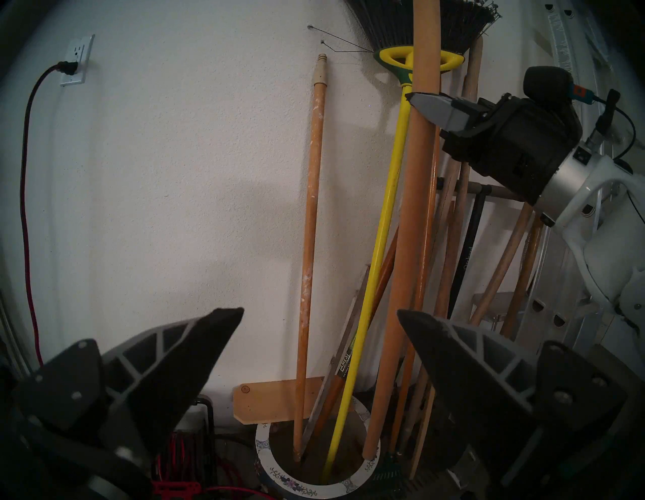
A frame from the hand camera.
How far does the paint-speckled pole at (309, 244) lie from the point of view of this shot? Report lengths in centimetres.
Estimated at 53.4cm.
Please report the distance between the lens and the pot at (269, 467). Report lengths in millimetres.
552mm.
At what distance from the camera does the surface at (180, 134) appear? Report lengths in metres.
That's 0.470m.
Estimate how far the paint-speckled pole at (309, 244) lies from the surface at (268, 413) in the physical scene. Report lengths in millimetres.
Around 532mm, point to point.
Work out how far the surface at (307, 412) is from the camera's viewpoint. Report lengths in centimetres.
About 70.7cm from the camera.
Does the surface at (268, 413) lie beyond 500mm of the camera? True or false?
True
